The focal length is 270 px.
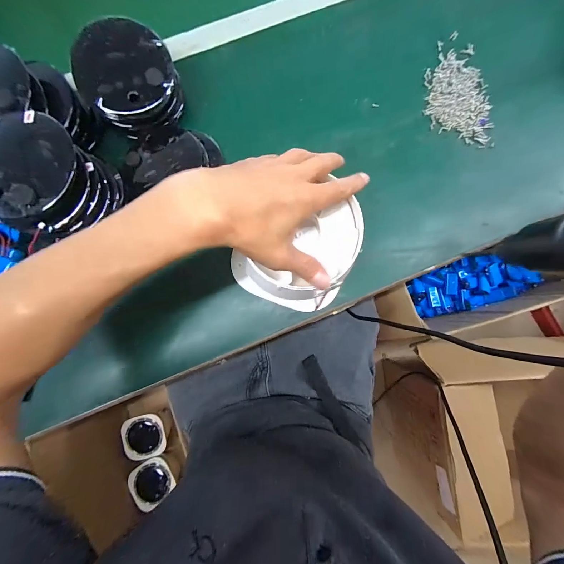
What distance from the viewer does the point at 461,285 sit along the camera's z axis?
0.87m

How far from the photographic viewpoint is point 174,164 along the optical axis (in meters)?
0.33

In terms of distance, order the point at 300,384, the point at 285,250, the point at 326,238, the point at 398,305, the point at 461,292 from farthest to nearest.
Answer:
the point at 461,292
the point at 398,305
the point at 300,384
the point at 326,238
the point at 285,250

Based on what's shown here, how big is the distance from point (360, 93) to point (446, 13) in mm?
178

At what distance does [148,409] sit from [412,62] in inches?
48.03

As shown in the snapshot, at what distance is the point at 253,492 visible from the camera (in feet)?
1.33

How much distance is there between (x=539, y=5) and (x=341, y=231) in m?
0.47

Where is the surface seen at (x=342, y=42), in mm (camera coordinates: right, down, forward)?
(83, -327, 375)

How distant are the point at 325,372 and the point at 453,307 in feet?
2.01

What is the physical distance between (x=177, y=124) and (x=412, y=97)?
0.32m

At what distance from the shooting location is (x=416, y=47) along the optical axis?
0.38 metres

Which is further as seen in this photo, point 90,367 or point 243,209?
point 90,367

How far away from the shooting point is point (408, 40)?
0.38 metres

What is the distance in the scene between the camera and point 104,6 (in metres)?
0.60

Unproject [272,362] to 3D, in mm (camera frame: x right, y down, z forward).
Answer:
(-17, 150, 510)

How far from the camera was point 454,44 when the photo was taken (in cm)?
38.3

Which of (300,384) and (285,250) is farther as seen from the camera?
(300,384)

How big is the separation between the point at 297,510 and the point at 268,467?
0.220ft

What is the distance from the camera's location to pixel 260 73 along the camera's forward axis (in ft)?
1.23

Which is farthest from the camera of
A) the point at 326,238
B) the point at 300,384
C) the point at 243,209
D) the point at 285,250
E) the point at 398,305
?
the point at 398,305

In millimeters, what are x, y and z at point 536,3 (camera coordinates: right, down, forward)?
(363, -397, 391)

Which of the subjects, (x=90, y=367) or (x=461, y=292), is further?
(x=461, y=292)

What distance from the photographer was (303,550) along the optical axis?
366mm
